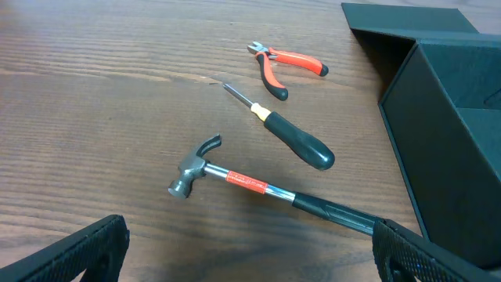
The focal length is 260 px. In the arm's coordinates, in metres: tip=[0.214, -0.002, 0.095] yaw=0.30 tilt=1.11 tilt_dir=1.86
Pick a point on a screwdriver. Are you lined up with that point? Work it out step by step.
Screwdriver: at (307, 146)
Where the gripper would land, going straight down: (246, 279)
Error right in the image: about 0.053 m
Error up in the image: about 0.106 m
Image right, in the arm's axes = (cos(yaw), sin(yaw)) = (cos(0.30), sin(0.30)) = (0.955, 0.296)
Image up, in the arm's axes = (-sin(yaw), cos(yaw)) = (-0.296, 0.955)
Move = error right * image right + error up * image up = 0.053 * (0.955, 0.296) + 0.106 * (-0.296, 0.955) = (0.019, 0.117) m
New position = tip + move = (0.214, -0.002) + (0.019, 0.117) = (0.233, 0.115) m
Length of the move = sqrt(0.019^2 + 0.117^2) = 0.119 m
Lined up (within 0.02 m)? 0.119 >= 0.02, so no
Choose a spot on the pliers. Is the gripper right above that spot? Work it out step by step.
Pliers: at (267, 54)
Where the gripper would land, going straight down: (246, 279)
Error right in the image: about 0.020 m
Error up in the image: about 0.252 m
Image right, in the arm's axes = (cos(yaw), sin(yaw)) = (cos(0.30), sin(0.30)) = (0.955, 0.296)
Image up, in the arm's axes = (-sin(yaw), cos(yaw)) = (-0.296, 0.955)
Move = error right * image right + error up * image up = 0.020 * (0.955, 0.296) + 0.252 * (-0.296, 0.955) = (-0.055, 0.247) m
New position = tip + move = (0.214, -0.002) + (-0.055, 0.247) = (0.159, 0.245) m
Length of the move = sqrt((-0.055)^2 + 0.247^2) = 0.253 m
Lined up (within 0.02 m)? 0.253 >= 0.02, so no
